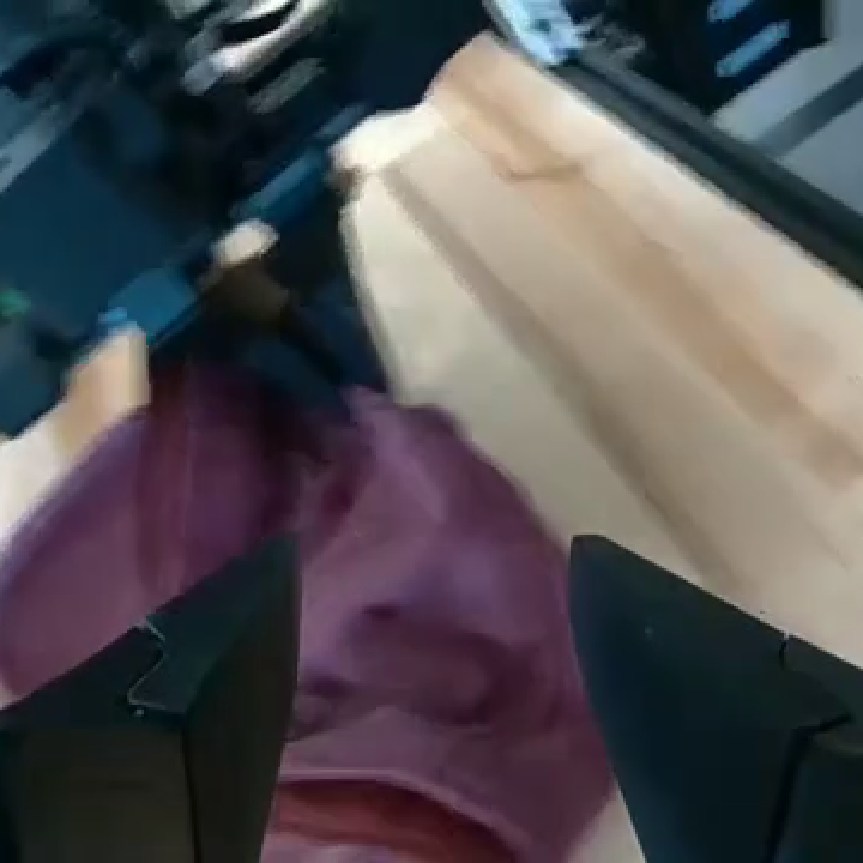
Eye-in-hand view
How far are the tips of the gripper jaws from the maroon cloth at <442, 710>? (Unit: millimetres) Answer: ~123 millimeters
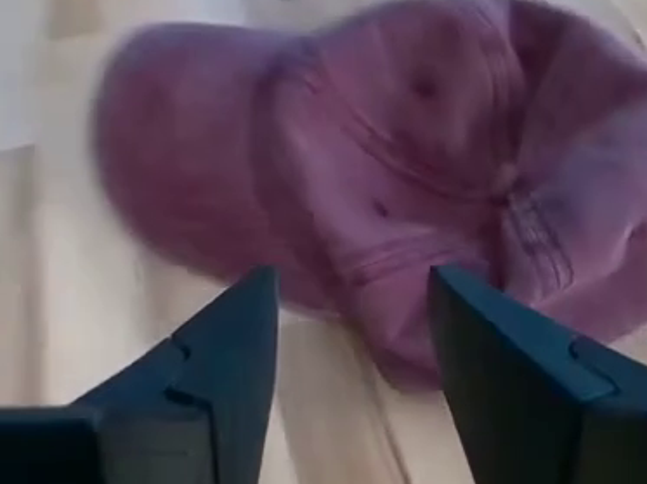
How far are the tips of the gripper jaws from the hat at <455, 130>? (Unit: millimetres) Answer: ~156 millimeters
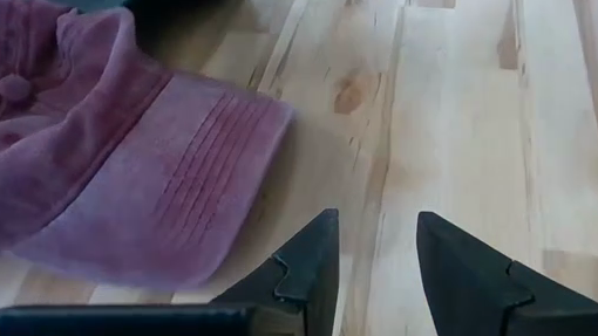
How far are the tips of the gripper jaws from the maroon cloth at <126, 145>? (Unit: millimetres) Answer: ~146 millimeters
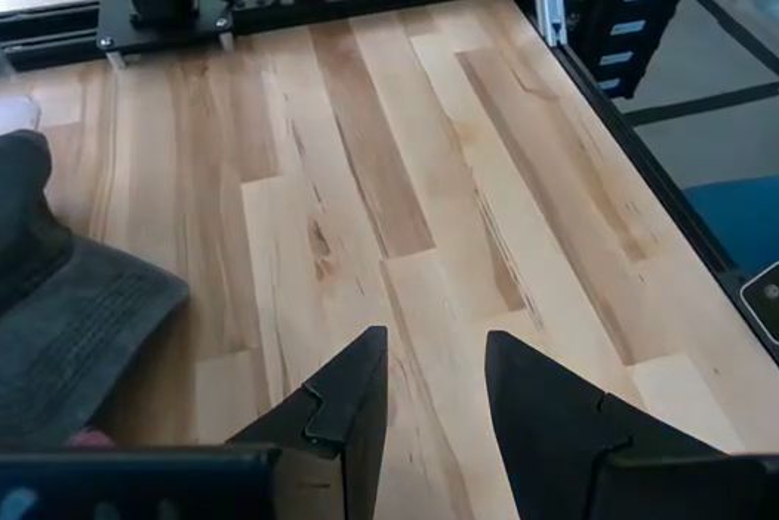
How far are the tips of the gripper jaws from the grey hat? (Unit: millimetres) Answer: ~257 millimeters
